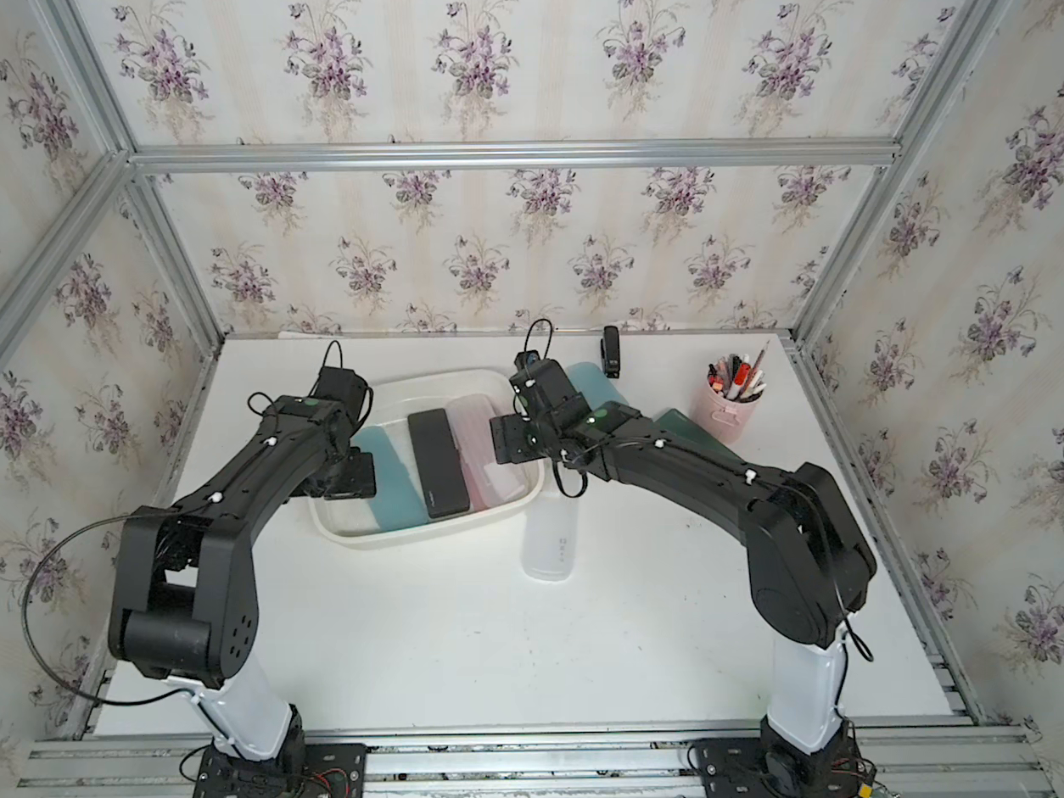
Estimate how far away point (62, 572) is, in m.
0.836
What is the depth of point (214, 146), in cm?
96.3
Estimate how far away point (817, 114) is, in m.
0.954
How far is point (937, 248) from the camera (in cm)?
94.2
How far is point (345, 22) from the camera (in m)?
0.847
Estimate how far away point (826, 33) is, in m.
0.866
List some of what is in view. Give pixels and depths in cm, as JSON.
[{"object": "pink pen cup", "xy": [734, 385], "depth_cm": 101.1}, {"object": "small black device", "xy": [611, 347], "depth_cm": 118.4}]
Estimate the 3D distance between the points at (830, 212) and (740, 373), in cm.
34.0
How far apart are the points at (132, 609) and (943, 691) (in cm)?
97.5
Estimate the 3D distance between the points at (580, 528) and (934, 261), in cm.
67.8
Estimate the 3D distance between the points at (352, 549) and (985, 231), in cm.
99.6
